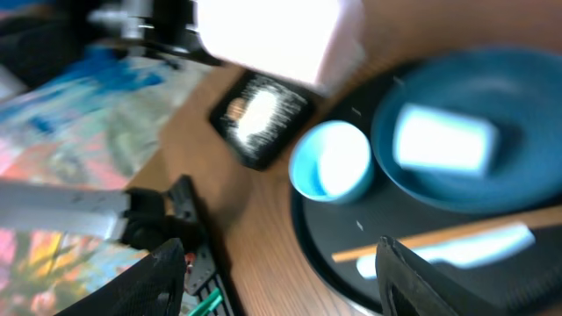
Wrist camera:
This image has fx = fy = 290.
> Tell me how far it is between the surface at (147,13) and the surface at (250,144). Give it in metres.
0.391 metres
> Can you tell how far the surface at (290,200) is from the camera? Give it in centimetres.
44.5 centimetres
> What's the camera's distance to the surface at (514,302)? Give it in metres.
0.251 metres
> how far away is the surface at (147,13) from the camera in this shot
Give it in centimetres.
21.9 centimetres
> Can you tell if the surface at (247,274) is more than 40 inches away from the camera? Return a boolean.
False
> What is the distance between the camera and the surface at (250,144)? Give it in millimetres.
598 millimetres
